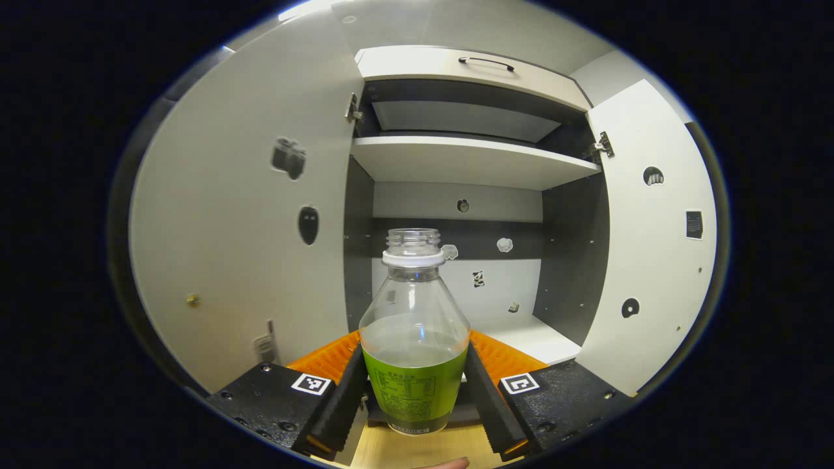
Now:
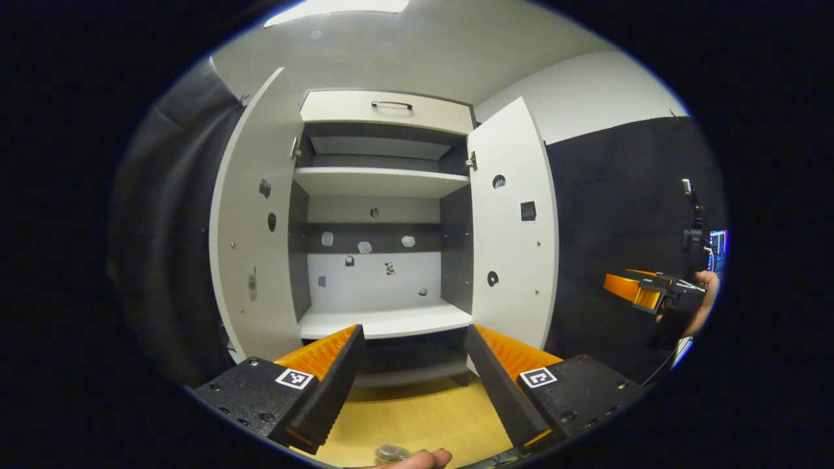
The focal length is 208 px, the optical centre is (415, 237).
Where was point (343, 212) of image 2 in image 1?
[421, 204]
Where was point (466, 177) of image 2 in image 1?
[596, 164]
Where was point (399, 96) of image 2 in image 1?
[492, 56]
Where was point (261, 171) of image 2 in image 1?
[279, 121]
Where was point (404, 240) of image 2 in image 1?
[500, 243]
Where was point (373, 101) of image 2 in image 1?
[461, 57]
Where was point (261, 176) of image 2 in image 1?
[282, 136]
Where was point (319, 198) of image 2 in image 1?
[388, 185]
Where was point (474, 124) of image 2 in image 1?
[588, 101]
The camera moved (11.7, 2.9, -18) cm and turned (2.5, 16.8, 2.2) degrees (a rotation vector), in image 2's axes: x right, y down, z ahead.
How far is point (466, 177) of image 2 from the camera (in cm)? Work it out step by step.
In image 1: (596, 164)
Lens distortion: too large to triangulate
Depth ≈ 59.7 cm
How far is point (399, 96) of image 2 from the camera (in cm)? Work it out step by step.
In image 1: (492, 56)
Lens distortion: too large to triangulate
Depth ≈ 49.5 cm
